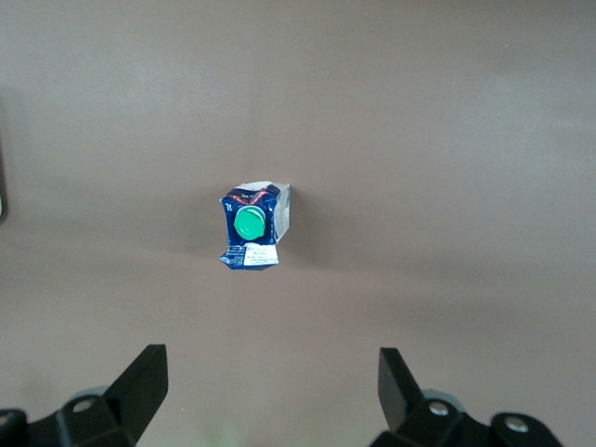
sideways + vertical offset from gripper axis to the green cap left 39 millimeters, then up 40 millimeters
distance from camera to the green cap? 366 millimeters
